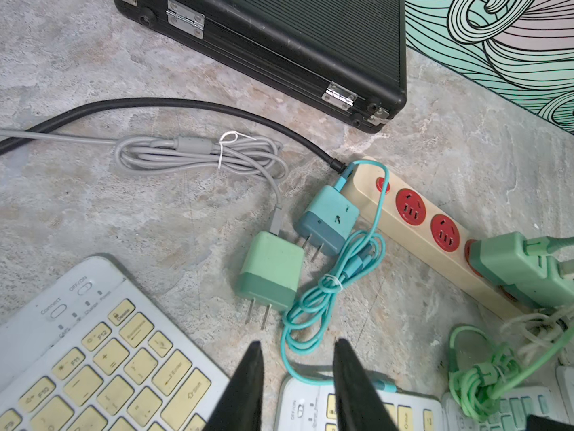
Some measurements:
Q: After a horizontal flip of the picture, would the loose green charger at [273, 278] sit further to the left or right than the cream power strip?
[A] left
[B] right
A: B
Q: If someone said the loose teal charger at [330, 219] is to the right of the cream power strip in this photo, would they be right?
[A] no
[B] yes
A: A
